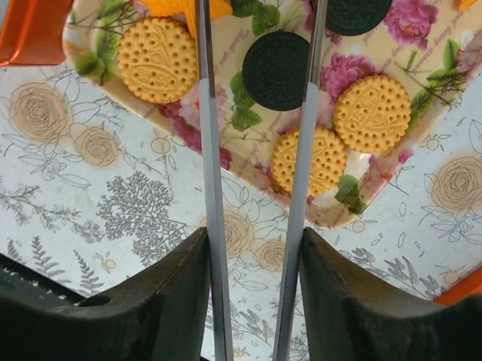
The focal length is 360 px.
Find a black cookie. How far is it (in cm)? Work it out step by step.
Position in the image: (274, 70)
Endpoints: (269, 108), (279, 30)
Apparent size = √((279 − 269)² + (108 − 30)²) = 79 px
Physical size ≈ 4.3 cm
Depth = focal length × physical size ÷ apparent size = 360 × 4.3 ÷ 79 = 19.6 cm
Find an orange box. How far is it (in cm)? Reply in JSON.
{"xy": [27, 45], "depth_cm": 17.6}
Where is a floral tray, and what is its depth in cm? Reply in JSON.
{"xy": [430, 46], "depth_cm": 21.7}
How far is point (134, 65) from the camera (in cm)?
21.0
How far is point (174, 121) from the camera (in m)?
0.226
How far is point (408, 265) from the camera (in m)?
0.274
